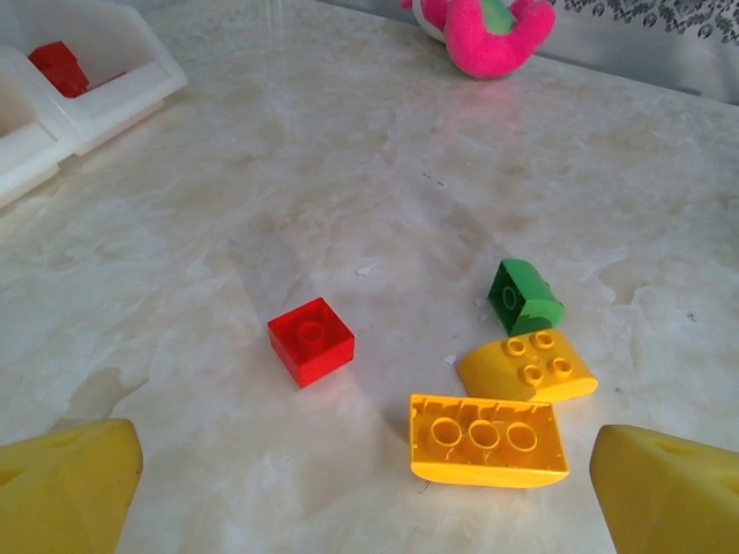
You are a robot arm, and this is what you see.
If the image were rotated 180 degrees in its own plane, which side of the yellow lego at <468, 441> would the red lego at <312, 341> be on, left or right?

right

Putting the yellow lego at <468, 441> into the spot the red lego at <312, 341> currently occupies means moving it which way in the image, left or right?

left

